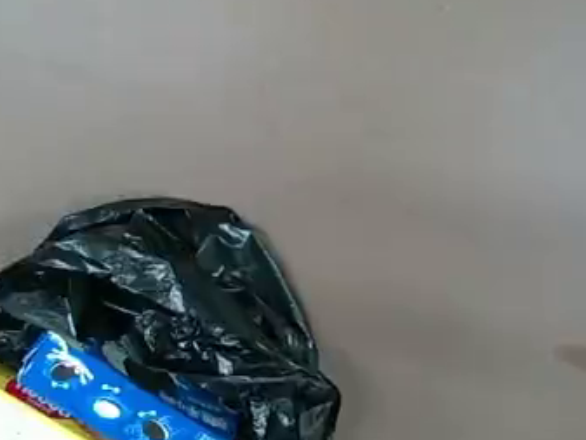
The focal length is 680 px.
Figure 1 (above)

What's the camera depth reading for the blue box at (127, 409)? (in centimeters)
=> approx. 52.3 cm
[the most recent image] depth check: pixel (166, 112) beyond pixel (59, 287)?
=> yep
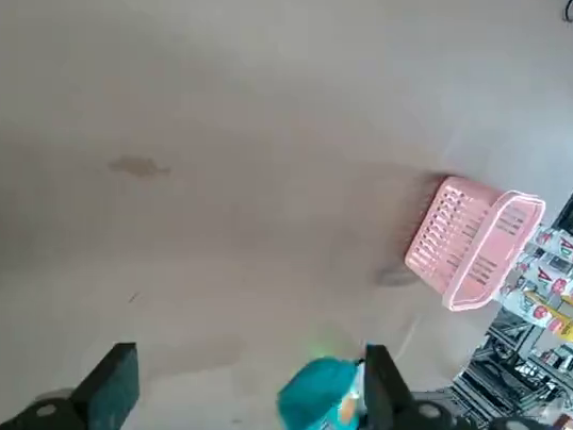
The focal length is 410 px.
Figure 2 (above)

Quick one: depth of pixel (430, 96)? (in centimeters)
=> approx. 74.8 cm
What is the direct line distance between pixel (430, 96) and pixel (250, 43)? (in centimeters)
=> approx. 38.1 cm
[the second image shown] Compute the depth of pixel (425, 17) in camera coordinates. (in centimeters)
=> approx. 65.6 cm
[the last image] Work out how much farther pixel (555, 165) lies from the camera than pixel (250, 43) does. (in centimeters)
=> approx. 64.2 cm
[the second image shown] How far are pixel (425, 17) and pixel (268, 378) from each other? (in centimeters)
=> approx. 74.4 cm
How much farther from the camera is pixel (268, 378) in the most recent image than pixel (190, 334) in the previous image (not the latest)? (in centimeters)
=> 39.9 cm
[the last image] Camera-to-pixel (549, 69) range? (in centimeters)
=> approx. 91.5 cm
